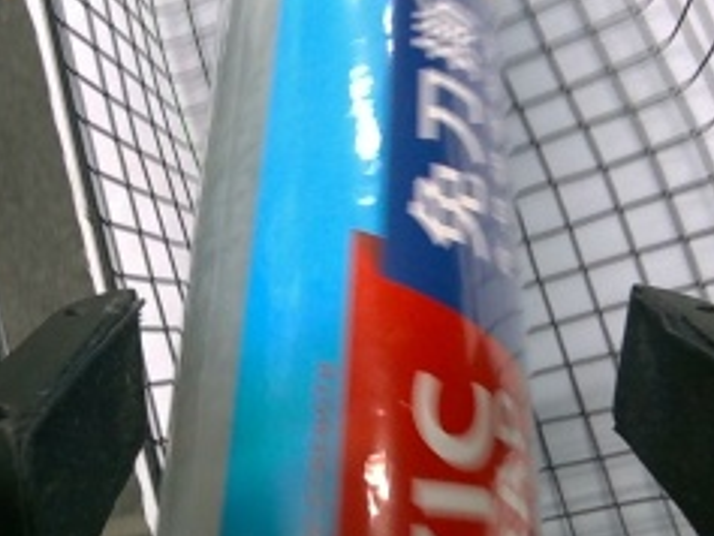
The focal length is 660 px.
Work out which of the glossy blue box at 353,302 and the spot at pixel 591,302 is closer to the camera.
the glossy blue box at 353,302
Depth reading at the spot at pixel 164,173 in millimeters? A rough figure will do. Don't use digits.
one hundred ninety-seven millimetres
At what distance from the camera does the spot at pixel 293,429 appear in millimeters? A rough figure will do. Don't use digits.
sixty-nine millimetres
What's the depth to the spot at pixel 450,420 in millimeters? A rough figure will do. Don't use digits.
eighty-four millimetres
